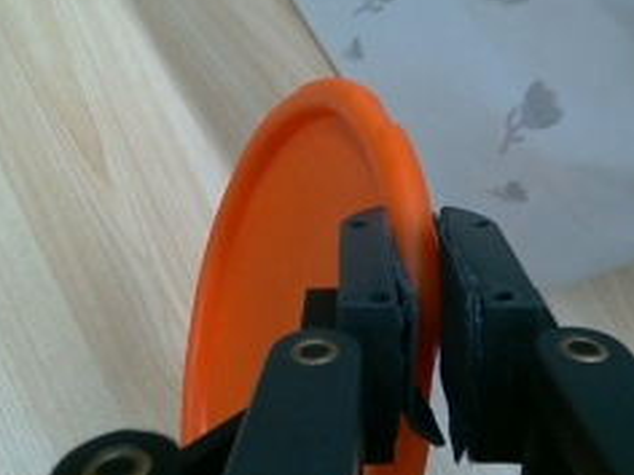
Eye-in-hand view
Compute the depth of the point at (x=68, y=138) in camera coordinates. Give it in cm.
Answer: Looks like 29.0 cm.
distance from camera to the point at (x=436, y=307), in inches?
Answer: Depth: 3.8 in.
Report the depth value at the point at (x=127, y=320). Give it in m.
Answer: The depth is 0.271 m.
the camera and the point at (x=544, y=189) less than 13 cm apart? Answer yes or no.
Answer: no
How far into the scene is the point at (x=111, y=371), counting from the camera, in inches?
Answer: Close to 10.3 in.
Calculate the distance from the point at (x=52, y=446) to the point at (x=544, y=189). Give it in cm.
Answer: It's about 22.6 cm.
